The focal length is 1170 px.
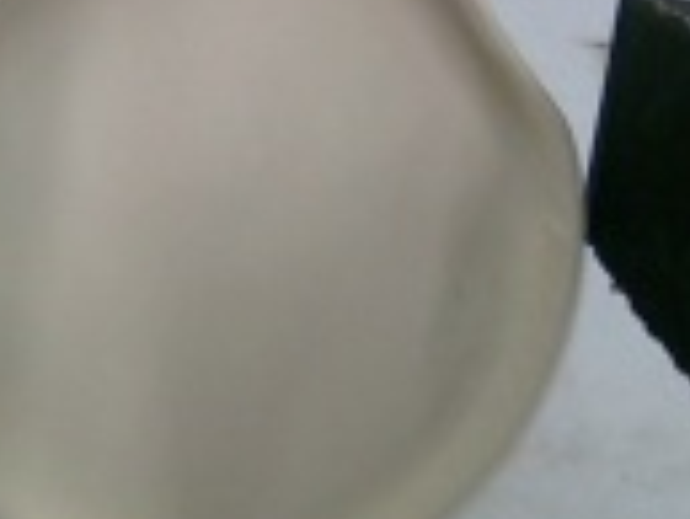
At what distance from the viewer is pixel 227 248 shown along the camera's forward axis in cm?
9.9

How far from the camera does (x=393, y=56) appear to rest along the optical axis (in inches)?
3.90

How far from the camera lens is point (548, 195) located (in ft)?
0.349

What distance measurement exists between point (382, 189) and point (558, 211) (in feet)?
0.052

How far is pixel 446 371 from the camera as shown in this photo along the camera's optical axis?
0.109 metres

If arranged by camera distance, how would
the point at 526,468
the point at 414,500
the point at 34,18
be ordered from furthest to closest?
the point at 526,468 → the point at 414,500 → the point at 34,18

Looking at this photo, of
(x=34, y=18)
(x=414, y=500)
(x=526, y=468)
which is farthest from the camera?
(x=526, y=468)

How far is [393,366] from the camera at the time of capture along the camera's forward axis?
10.7cm

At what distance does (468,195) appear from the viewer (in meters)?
0.105

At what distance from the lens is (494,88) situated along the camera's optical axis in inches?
4.03

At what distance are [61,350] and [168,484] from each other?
0.051ft

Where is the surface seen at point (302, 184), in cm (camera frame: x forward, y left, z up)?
(10.0, 0.4, 0.6)

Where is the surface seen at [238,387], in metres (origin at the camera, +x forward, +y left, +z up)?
(0.104, 0.010, -0.011)

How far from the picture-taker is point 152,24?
9.2cm

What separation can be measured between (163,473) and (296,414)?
0.50 inches

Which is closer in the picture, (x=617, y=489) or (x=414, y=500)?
(x=414, y=500)

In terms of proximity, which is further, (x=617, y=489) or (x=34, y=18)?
(x=617, y=489)

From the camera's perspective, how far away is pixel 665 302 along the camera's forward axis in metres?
0.106

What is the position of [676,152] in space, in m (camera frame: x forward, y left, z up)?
(0.102, -0.026, 0.009)

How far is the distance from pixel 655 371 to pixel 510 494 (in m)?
0.054
